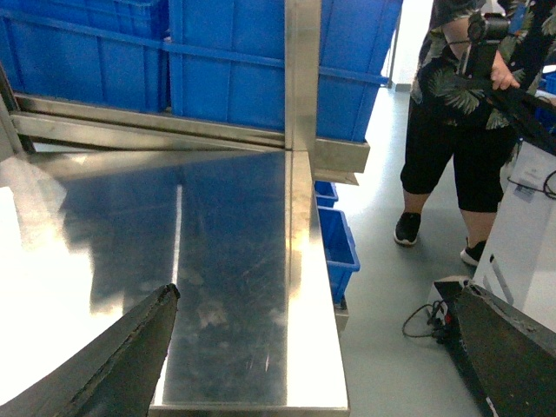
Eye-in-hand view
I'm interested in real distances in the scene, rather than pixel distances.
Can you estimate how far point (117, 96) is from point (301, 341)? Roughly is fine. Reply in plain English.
I'd say 76 cm.
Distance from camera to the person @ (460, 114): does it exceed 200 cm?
no
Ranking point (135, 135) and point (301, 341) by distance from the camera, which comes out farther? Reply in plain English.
Point (135, 135) is the farther one.
